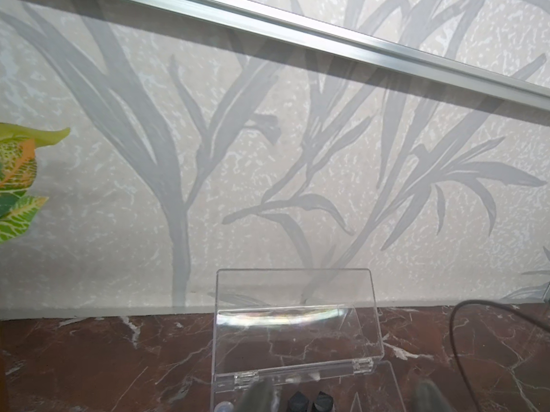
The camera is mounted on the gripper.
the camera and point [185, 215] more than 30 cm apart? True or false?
true

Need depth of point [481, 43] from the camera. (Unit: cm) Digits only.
45.0

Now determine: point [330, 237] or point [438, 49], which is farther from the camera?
point [330, 237]

